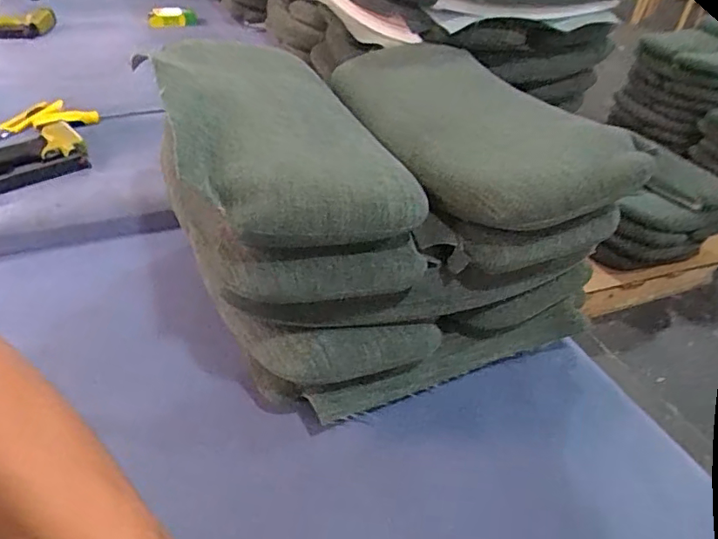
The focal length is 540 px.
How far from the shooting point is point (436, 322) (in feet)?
1.950

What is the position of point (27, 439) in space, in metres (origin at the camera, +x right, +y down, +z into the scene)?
(-0.163, 0.083, 0.266)

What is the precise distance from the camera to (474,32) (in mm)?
790

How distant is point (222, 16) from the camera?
182.6cm

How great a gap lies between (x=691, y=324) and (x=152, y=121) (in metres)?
1.803

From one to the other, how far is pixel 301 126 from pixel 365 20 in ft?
1.572

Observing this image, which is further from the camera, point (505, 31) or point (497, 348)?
point (505, 31)

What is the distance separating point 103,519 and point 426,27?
0.749 m

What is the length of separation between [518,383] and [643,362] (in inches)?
49.74

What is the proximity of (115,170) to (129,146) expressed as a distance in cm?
10.4

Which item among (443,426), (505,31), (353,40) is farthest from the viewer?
(353,40)

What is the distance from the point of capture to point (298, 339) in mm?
536

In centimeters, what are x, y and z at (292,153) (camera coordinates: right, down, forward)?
(-6.1, -10.6, 49.6)

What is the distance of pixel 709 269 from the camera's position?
1.925 meters

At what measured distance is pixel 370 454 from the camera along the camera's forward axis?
578 mm

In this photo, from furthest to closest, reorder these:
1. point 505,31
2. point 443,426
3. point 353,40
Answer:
point 353,40, point 505,31, point 443,426

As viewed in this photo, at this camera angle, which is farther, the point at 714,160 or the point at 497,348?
the point at 714,160

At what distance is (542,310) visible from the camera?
659 millimetres

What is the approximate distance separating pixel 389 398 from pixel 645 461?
0.945 ft

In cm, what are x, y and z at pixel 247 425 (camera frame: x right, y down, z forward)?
(-12.5, 17.5, 60.9)

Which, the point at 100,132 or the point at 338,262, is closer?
the point at 338,262

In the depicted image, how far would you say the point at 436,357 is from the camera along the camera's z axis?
0.627 meters

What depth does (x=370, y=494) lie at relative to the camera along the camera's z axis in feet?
1.824
